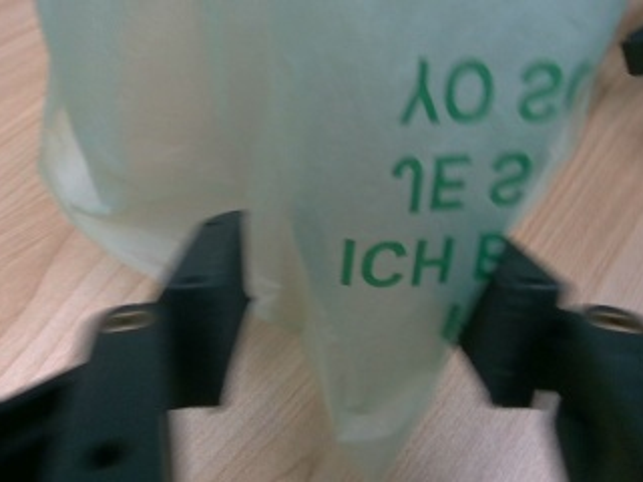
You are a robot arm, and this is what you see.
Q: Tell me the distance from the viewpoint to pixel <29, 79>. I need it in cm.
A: 23.2
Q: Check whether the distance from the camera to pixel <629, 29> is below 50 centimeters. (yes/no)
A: yes
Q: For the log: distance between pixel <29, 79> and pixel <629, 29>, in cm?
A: 33.2
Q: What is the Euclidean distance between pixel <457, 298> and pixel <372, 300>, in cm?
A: 1.6
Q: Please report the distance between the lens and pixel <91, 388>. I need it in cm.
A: 5.7
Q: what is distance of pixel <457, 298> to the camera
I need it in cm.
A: 8.4
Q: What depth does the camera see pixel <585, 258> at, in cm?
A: 16.3
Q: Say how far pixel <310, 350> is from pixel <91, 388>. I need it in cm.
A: 9.2
